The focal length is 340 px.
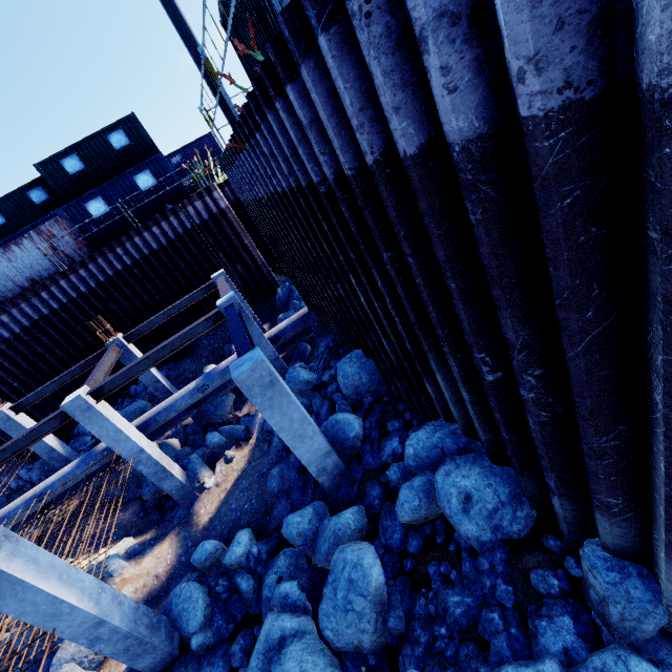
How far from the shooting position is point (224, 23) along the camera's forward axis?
8359 millimetres

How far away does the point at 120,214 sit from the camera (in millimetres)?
18281

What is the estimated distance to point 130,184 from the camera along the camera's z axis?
59.2 feet

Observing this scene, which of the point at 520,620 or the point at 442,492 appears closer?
the point at 520,620

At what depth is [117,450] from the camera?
399 inches

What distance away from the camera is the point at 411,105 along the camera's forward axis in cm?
207

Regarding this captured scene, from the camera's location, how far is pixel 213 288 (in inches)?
578

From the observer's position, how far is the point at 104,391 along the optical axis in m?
9.74

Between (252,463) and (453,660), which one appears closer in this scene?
(453,660)

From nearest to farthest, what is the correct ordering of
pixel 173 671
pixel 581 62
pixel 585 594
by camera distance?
1. pixel 581 62
2. pixel 585 594
3. pixel 173 671

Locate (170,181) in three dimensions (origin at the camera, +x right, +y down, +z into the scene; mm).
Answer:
(-9167, -8585, 18625)

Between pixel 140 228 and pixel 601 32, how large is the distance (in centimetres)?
1930

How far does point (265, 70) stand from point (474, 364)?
12.3 feet

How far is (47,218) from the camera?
56.5 feet

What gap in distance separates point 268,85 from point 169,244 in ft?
52.9

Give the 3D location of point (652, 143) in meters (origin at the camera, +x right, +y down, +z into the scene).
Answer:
(1.10, -0.67, 1.17)

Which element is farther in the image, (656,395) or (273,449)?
(273,449)

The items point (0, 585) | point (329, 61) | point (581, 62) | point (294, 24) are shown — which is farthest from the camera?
point (0, 585)

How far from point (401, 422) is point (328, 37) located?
622 centimetres

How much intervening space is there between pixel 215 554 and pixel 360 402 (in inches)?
188

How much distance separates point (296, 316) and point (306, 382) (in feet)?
13.0

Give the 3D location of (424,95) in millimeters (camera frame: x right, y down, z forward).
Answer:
(532, -1444, 2014)

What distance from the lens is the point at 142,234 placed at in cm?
1686
